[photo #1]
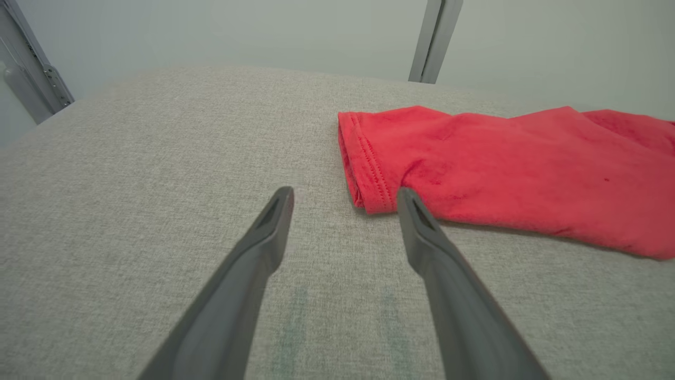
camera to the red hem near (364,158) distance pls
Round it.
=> Approx. 19cm
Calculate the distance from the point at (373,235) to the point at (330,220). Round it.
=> Approx. 3cm
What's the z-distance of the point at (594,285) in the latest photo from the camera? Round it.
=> Approx. 16cm
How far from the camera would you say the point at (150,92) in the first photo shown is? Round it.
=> Approx. 30cm
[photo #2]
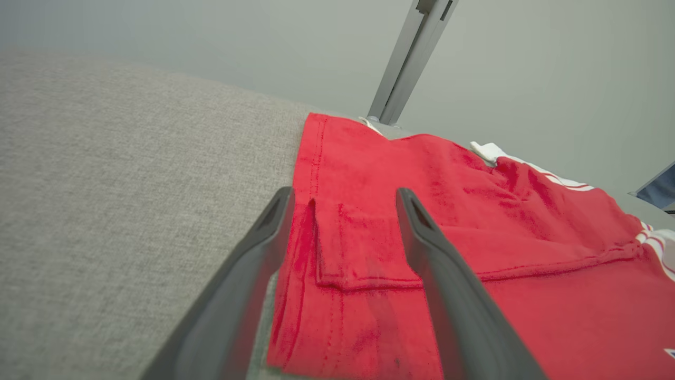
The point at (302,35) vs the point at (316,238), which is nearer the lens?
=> The point at (316,238)
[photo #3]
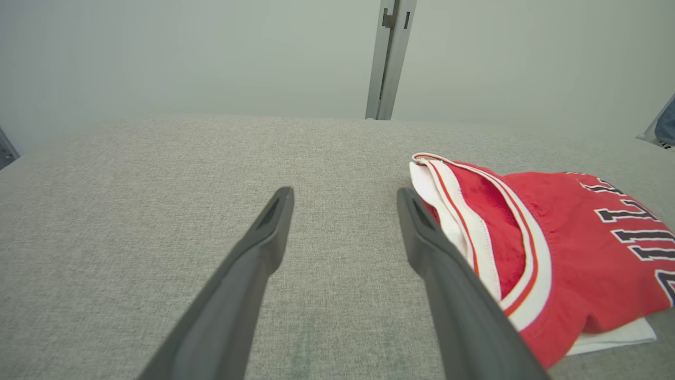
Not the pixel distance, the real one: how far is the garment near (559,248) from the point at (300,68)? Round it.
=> Approx. 59cm
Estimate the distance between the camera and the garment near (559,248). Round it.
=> Approx. 18cm
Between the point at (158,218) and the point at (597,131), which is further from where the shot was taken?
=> The point at (597,131)
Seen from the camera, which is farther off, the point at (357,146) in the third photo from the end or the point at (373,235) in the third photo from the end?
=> The point at (357,146) in the third photo from the end
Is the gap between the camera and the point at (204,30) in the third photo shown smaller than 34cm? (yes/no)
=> No
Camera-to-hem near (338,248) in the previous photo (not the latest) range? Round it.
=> Approx. 13cm
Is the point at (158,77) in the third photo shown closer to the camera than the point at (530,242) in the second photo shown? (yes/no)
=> No
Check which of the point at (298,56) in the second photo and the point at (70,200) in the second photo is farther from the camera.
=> The point at (298,56) in the second photo
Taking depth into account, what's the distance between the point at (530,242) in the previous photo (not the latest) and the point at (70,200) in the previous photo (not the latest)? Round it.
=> Approx. 27cm
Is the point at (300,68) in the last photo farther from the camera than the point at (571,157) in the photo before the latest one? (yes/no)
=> No
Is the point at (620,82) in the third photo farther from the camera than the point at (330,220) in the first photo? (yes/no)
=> Yes
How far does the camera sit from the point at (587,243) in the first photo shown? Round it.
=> Approx. 18cm
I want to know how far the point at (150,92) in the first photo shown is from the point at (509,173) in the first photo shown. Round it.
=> Approx. 38cm
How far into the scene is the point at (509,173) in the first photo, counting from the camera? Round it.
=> Approx. 20cm
